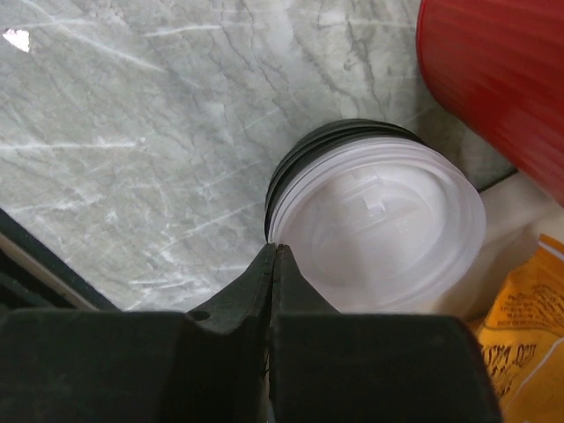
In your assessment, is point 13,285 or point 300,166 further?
point 13,285

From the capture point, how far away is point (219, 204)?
195 mm

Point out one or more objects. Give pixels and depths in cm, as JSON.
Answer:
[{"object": "top white lid", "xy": [379, 221], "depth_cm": 15.9}]

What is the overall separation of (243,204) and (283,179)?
0.178ft

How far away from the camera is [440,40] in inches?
5.19

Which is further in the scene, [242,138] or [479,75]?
[242,138]

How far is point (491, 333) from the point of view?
0.183m

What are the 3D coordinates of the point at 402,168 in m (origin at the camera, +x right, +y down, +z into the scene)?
(0.048, -0.017, 0.145)

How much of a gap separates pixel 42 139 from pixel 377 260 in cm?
17.1

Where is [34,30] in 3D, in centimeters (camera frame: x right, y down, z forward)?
(-10.0, -7.1, 13.6)

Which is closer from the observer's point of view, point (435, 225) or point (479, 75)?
point (479, 75)

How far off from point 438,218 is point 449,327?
140 mm

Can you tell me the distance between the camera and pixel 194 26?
0.459 feet

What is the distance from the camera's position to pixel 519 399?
0.228 meters

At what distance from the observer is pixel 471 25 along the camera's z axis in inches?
4.44

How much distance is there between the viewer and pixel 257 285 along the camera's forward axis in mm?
97

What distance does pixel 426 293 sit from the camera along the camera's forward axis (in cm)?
17.6

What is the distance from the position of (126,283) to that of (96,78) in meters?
0.133
